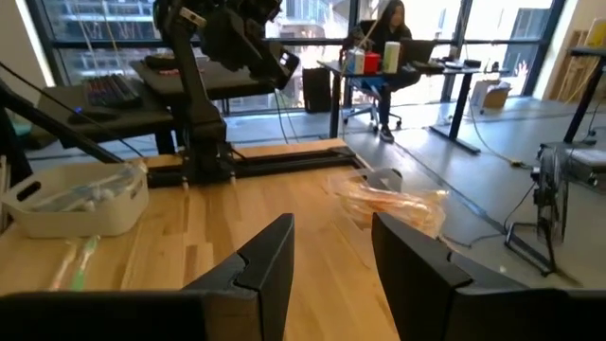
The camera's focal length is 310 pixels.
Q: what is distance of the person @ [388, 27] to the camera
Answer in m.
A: 2.546 metres
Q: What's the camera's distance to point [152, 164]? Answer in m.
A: 0.777 metres
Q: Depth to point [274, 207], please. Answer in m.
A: 0.634 metres
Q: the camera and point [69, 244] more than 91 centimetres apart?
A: No
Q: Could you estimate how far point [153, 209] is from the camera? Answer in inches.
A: 24.2 inches
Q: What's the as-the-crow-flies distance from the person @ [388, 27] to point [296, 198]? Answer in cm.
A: 235.7 centimetres
